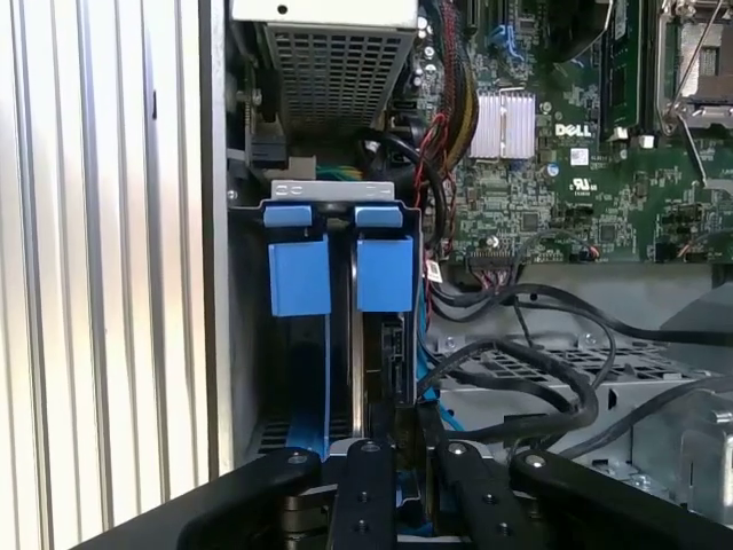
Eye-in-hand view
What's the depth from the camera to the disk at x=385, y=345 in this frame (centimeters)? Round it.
18 centimeters

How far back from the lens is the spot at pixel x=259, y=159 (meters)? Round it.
0.18 meters

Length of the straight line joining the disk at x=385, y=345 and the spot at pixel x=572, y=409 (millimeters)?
107 millimeters

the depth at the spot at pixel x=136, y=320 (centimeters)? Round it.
30 centimeters

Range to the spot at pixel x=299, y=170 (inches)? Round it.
8 inches

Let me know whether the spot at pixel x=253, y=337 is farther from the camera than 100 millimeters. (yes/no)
yes

